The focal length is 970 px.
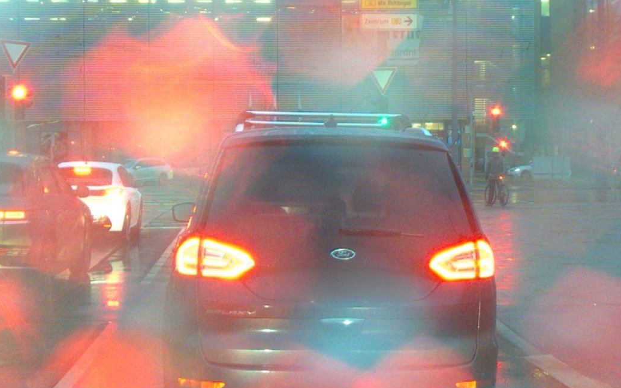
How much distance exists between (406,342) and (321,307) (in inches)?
17.3

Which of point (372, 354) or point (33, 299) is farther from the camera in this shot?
point (33, 299)

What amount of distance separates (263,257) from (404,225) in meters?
0.71

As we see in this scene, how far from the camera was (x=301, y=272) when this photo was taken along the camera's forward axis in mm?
4773

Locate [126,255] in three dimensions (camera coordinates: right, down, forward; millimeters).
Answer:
(-3377, 1076, 17861)

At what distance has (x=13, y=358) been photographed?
971cm

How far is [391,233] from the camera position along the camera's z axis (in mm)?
4700

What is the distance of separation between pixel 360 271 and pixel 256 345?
61 centimetres

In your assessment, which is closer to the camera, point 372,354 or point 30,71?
point 372,354

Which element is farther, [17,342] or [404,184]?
[17,342]

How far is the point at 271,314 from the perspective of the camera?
4699 millimetres

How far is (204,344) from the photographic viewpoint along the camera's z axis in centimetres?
467

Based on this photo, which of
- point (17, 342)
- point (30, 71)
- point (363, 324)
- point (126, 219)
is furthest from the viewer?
point (30, 71)

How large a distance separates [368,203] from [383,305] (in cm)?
48

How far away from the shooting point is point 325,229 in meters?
4.72

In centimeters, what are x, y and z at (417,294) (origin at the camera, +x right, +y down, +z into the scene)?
(52, 47, 475)

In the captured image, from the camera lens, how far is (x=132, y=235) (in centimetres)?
1783

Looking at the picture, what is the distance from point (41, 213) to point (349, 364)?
19.9ft

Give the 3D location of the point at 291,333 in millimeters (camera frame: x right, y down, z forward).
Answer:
(-92, 633, 4639)

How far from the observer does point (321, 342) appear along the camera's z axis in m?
4.68

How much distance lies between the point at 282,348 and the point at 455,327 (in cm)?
85

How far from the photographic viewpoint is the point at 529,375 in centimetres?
475

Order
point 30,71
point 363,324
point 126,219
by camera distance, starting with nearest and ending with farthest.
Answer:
point 363,324 < point 126,219 < point 30,71
